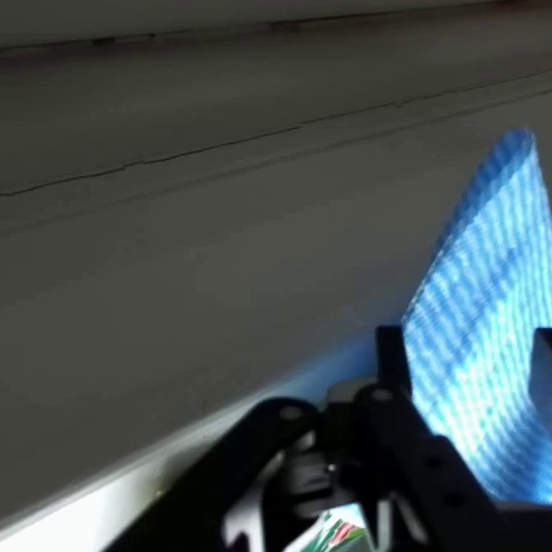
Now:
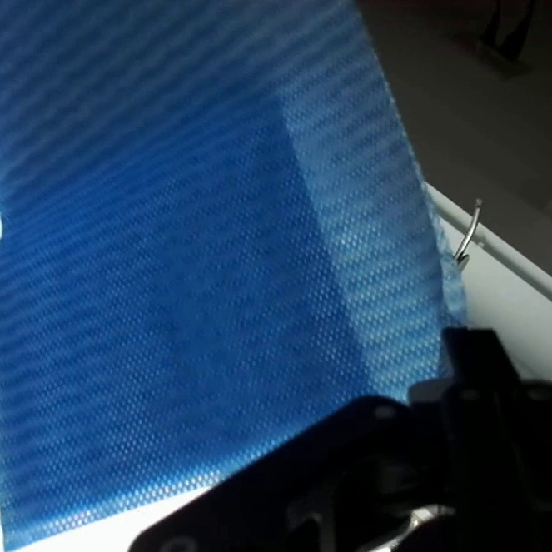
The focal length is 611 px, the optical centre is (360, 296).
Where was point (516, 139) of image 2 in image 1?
out of view
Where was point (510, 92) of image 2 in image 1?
out of view
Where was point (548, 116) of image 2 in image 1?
out of view
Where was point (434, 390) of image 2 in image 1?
on the gripper
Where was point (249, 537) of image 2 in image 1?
on the gripper
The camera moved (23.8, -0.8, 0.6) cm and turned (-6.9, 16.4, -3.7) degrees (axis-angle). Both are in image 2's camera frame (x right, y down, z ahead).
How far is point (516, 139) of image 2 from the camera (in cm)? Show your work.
In image 1: out of view, so can't triangulate
Depth by eye ≈ 68.6 cm
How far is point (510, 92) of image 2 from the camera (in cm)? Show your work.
In image 1: out of view, so can't triangulate
Depth by eye ≈ 79.1 cm
